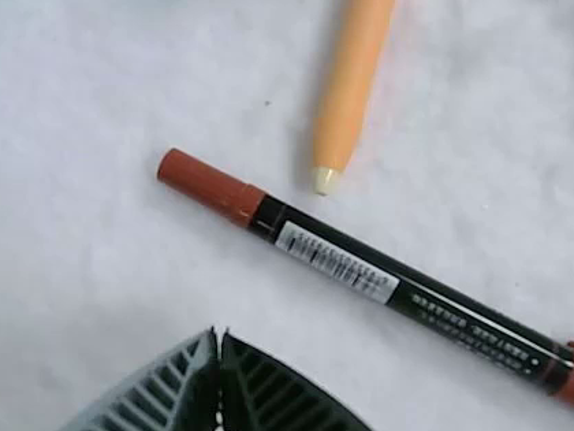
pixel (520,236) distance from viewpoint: 16.1 centimeters
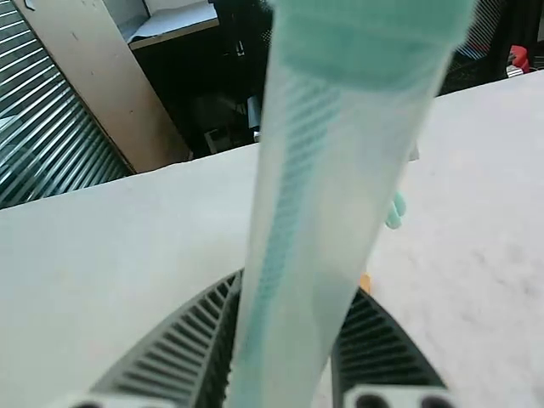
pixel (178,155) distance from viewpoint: 166.2 centimeters
